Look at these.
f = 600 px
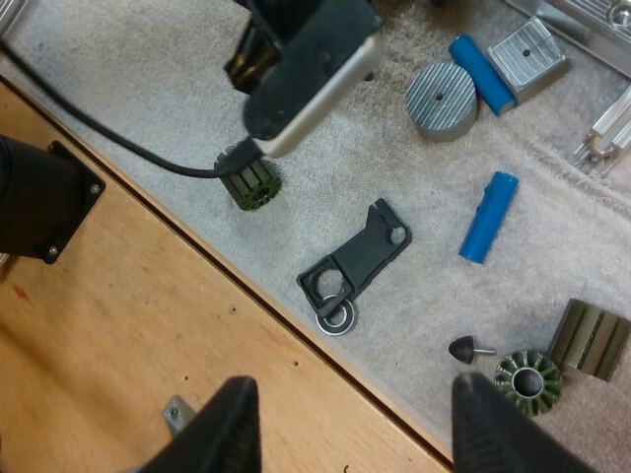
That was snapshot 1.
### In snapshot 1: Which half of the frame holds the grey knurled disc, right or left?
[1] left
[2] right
[2]

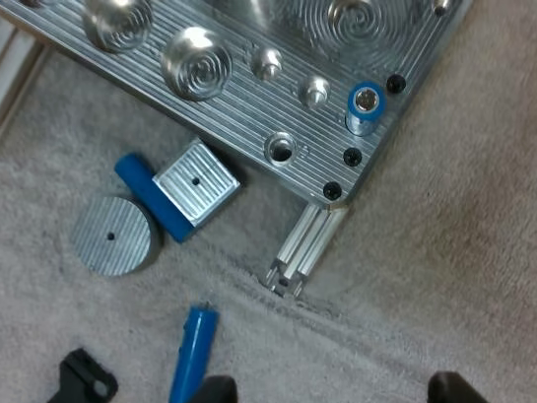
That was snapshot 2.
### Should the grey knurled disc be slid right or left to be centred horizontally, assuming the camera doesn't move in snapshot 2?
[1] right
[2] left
[1]

